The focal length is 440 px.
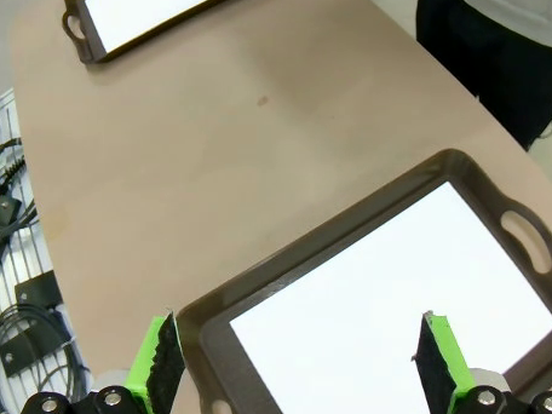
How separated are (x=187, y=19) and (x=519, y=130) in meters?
0.680

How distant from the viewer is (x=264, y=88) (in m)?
0.586

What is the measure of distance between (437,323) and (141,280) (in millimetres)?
444

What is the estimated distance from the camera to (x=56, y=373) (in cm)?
61.7

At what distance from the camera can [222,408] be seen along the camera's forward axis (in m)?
0.422

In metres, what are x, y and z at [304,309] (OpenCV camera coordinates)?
(0.030, 0.109, 0.457)

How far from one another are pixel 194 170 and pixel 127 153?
109 mm

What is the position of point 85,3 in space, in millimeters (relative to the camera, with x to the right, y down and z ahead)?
(-382, -398, 741)

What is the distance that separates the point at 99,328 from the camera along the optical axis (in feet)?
1.607

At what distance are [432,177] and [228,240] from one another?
0.823ft

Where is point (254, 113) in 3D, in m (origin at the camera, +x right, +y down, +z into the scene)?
(-0.029, -0.125, 0.573)

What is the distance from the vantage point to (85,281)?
0.516m

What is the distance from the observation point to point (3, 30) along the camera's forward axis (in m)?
2.156

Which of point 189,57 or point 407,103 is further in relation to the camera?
point 189,57

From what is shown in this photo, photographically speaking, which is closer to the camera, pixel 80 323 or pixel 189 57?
pixel 80 323

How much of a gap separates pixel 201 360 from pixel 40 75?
576 millimetres

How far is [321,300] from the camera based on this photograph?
1.503 feet

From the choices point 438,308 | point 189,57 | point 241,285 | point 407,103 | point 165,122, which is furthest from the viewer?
point 189,57

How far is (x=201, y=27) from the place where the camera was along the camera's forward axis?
0.657 metres

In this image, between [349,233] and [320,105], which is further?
[320,105]

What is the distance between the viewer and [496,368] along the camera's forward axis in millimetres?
396

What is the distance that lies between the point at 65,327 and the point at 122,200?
0.266m

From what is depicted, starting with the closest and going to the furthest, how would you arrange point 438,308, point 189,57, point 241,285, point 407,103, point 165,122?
point 438,308
point 241,285
point 407,103
point 165,122
point 189,57
